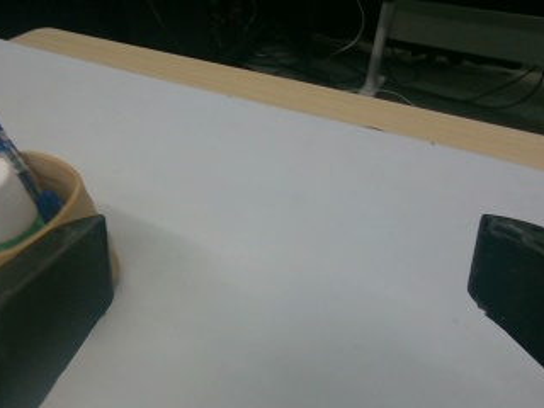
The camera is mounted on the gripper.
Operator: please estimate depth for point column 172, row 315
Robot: Looks like 0.207 metres.
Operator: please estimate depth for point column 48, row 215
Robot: Looks like 0.180 metres.
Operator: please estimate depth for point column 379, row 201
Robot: Looks like 0.274 metres.
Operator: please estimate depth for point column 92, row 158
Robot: Looks like 0.304 metres.
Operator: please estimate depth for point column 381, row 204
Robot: Looks like 0.272 metres.
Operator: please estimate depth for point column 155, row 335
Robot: Looks like 0.198 metres.
